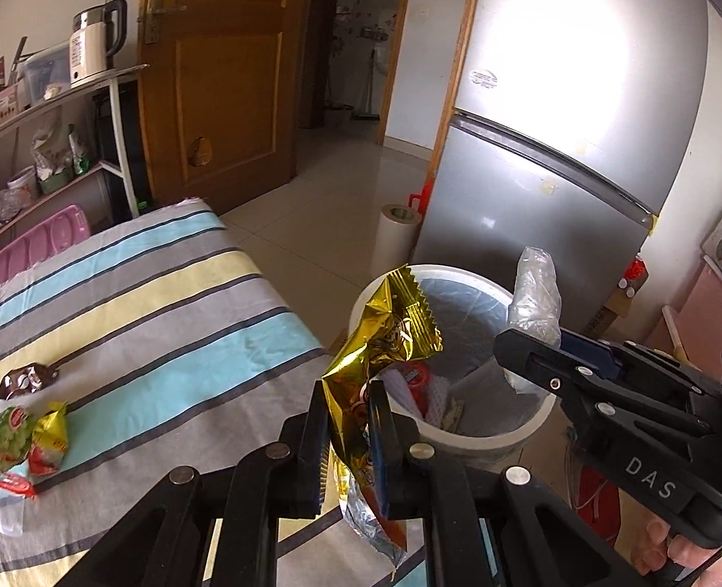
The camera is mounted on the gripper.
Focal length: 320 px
Comparing how far pixel (254, 269) and the tiled floor at (335, 217) are from the camera, the nearer is pixel (254, 269).
The direct distance between the tiled floor at (335, 217) and pixel (417, 571) works out to 54.3 in.
The nearer to the camera, of pixel (165, 107) and pixel (327, 58), is pixel (165, 107).
The range offset of pixel (465, 363) beyond pixel (538, 260) is 12.4 in.
The distance from pixel (465, 363) to pixel (215, 445) is 15.3 in.
